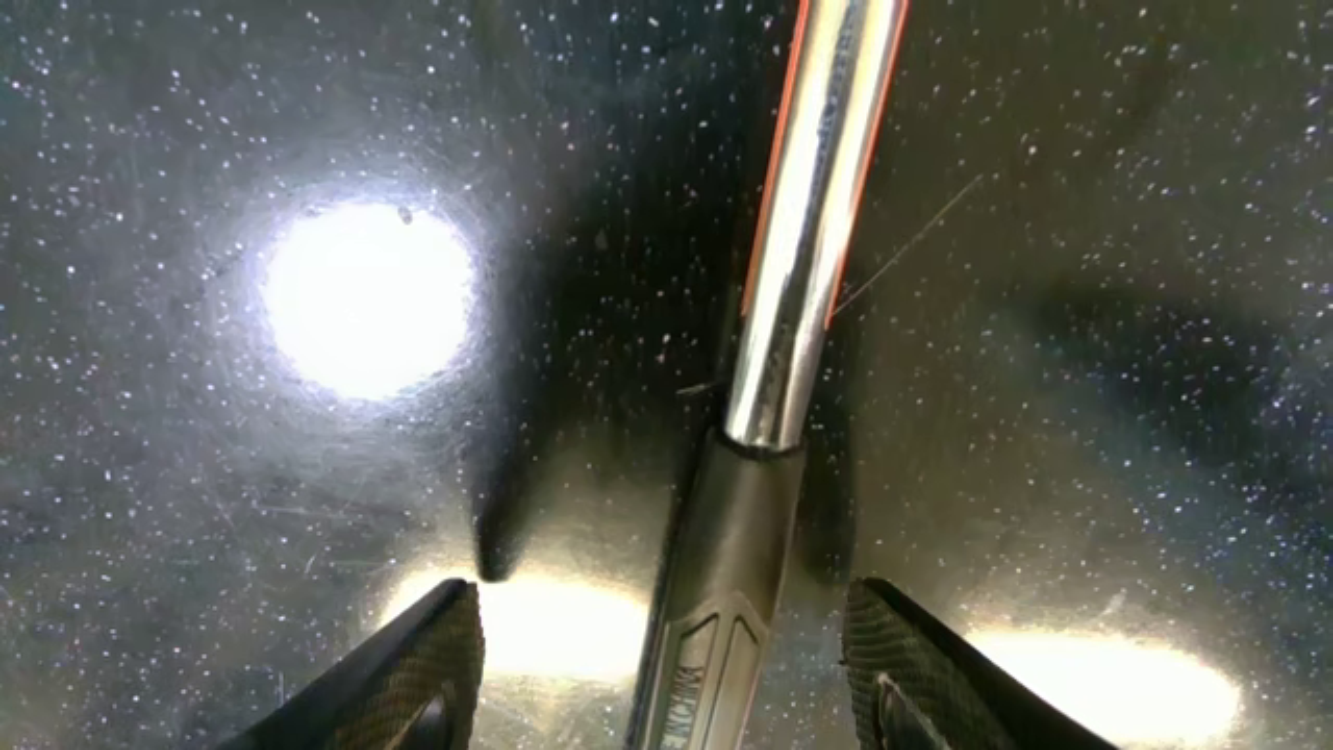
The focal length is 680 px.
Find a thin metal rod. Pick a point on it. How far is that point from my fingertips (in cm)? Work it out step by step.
Where the fingertips would meet: at (664, 591), depth ≈ 9.9 cm
Thin metal rod: at (784, 305), depth ≈ 8.0 cm
Ahead = object depth - fingertip depth = 8.0 - 9.9 = -1.9 cm
Right of the fingertips ≈ 1.4 cm
Down from the fingertips ≈ -3.9 cm
Straight-line distance = sqrt(ahead^2 + right^2 + down^2) = sqrt((-1.9)^2 + 1.4^2 + (-3.9)^2) = 4.6 cm
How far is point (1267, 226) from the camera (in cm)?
8.3
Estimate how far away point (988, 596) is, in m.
0.10
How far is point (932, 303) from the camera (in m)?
0.09
